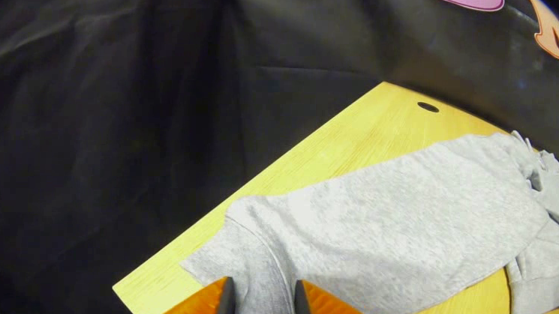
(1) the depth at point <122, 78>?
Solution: 342 mm
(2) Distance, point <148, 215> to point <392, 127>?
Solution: 534 mm
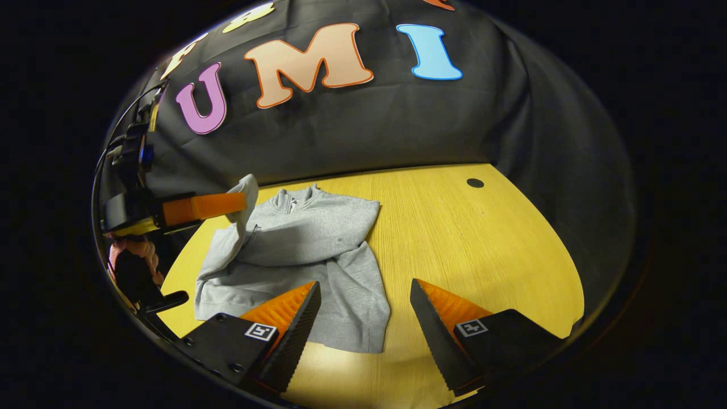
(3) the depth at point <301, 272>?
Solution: 292 mm
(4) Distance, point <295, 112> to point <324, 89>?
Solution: 119 mm
